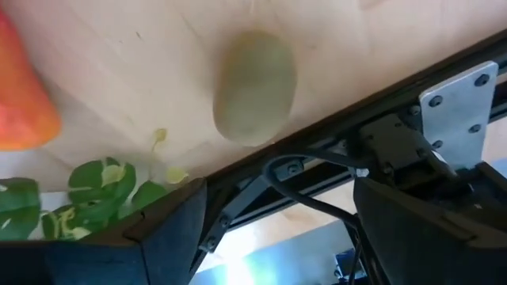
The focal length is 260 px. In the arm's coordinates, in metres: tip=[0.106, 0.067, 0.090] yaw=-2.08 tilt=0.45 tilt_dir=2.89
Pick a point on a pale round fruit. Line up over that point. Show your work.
Pale round fruit: at (254, 96)
Where the gripper would land: (261, 107)
Gap right in the image ~ -0.004 m
Gap up in the image ~ 0.005 m
Image right, in the arm's axes = (cos(yaw), sin(yaw)) = (cos(-2.08), sin(-2.08)) = (-0.487, -0.873)
Image up, in the arm's axes = (-sin(yaw), cos(yaw)) = (0.873, -0.487)
Move = gap right * image right + gap up * image up = -0.004 * (-0.487, -0.873) + 0.005 * (0.873, -0.487) = (0.006, 0.001) m
New position = tip + move = (0.106, 0.067) + (0.006, 0.001) = (0.112, 0.068) m
Length of the move = sqrt(0.006**2 + 0.001**2) = 0.006 m
Lined up before moving (within 0.02 m)? 0.006 < 0.02, so yes
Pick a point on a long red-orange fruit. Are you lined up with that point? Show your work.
Long red-orange fruit: at (30, 125)
Where the gripper would land: (261, 107)
Gap right in the image ~ -0.133 m
Gap up in the image ~ -0.006 m
Image right, in the arm's axes = (cos(yaw), sin(yaw)) = (cos(-2.08), sin(-2.08)) = (-0.487, -0.873)
Image up, in the arm's axes = (-sin(yaw), cos(yaw)) = (0.873, -0.487)
Move = gap right * image right + gap up * image up = -0.133 * (-0.487, -0.873) + (-0.006) * (0.873, -0.487) = (0.060, 0.119) m
New position = tip + move = (0.106, 0.067) + (0.060, 0.119) = (0.166, 0.186) m
Length of the move = sqrt(0.060**2 + 0.119**2) = 0.133 m
Lined up (within 0.02 m)? 0.133 >= 0.02, so no
